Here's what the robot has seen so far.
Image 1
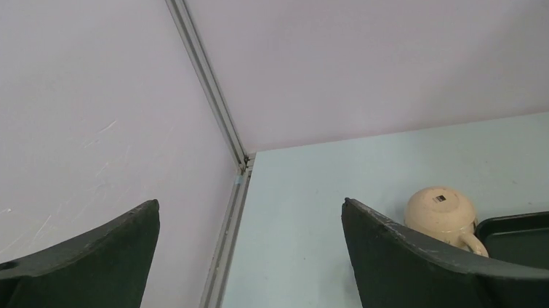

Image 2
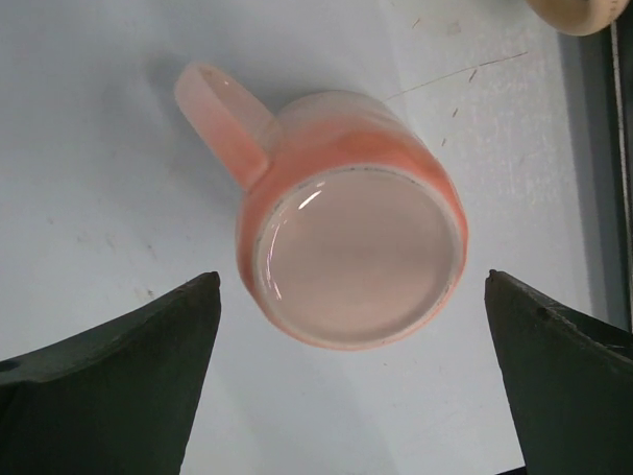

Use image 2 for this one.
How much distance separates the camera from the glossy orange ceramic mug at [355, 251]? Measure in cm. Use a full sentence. As far as I can tell, the glossy orange ceramic mug at [355, 251] is 15.0 cm from the camera.
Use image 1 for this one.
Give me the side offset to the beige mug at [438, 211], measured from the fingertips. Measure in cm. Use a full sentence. The left/right gap between the gripper fingers and the beige mug at [438, 211] measures 27.7 cm right.
